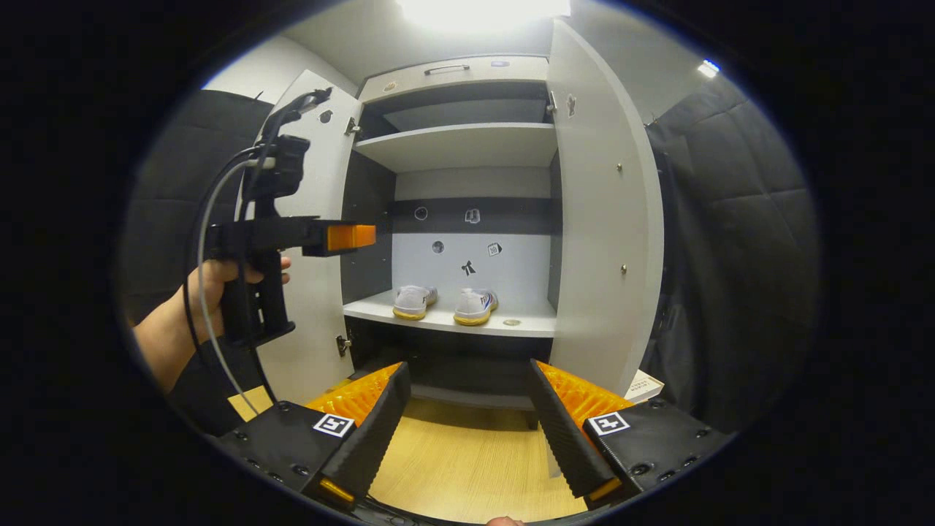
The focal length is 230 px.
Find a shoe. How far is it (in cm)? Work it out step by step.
Pixel: (413, 296)
Edge pixels: (394, 301), (431, 304)
Size in the image = sqrt((431 - 394)^2 + (304 - 301)^2) = 37 px
True size ≈ 7.4 cm
Depth = focal length * true size / size in the image = 230 * 7.4 / 37 = 46.0 cm
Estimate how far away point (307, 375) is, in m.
0.35
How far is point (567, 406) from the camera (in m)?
0.09
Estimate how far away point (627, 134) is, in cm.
12.4
